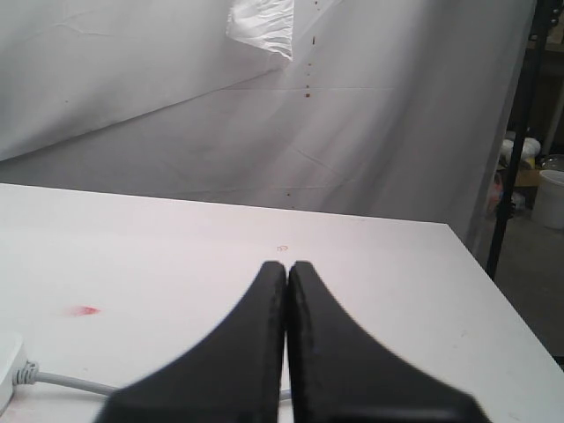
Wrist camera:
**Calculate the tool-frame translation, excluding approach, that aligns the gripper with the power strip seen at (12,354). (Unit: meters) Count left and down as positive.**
0.203, 0.158

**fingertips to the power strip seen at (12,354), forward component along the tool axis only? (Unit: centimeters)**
17.0

